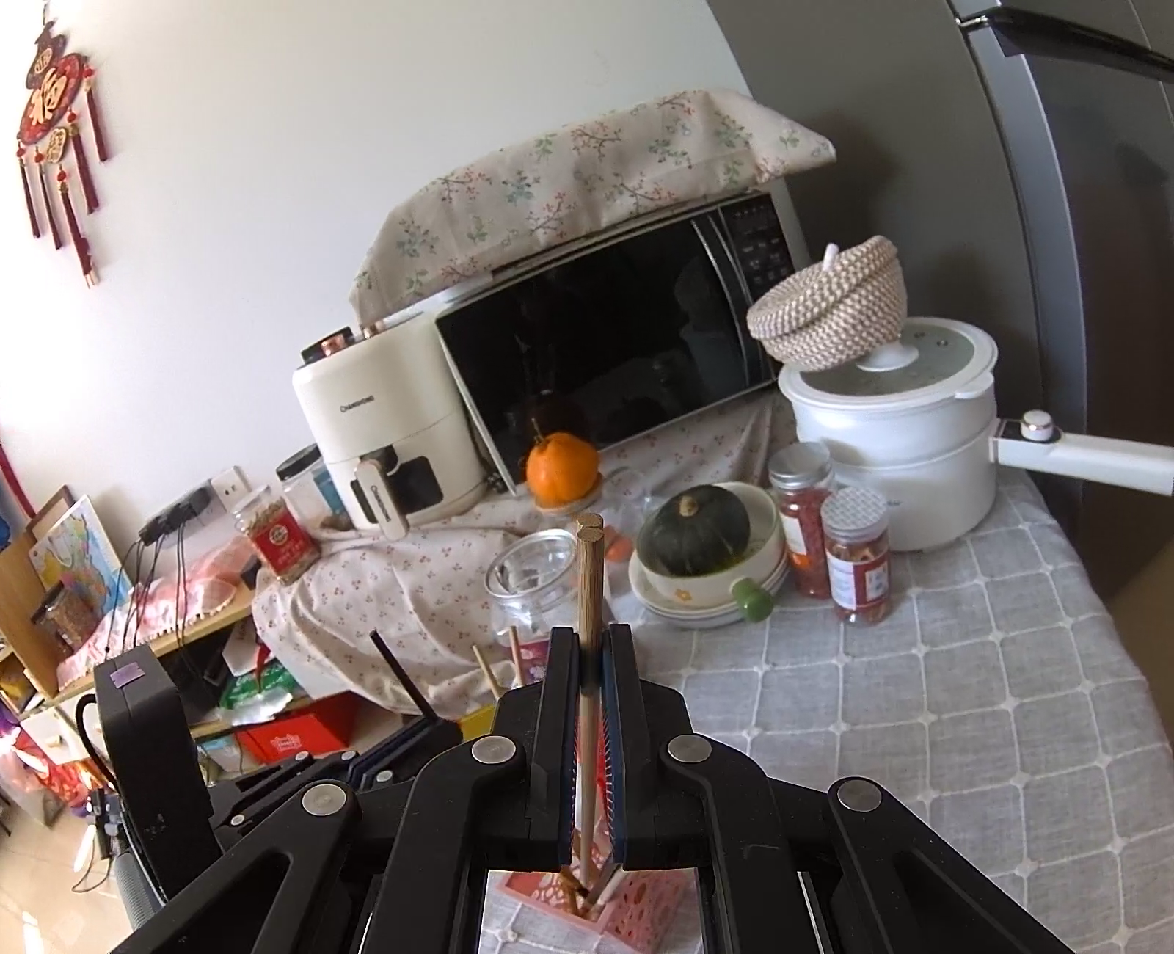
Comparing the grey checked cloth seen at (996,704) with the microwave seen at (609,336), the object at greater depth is the microwave.
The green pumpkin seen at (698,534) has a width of 8.4cm.
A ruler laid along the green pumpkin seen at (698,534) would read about 11.9cm.
